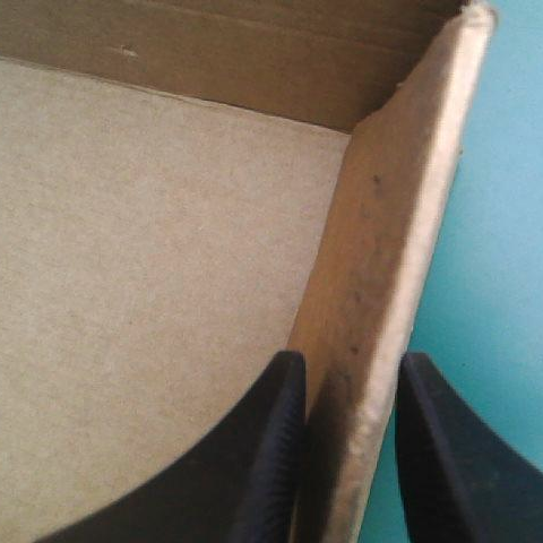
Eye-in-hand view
TCP approach distance the box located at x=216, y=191 (cm) = 9.6
lateral correction for the box = left
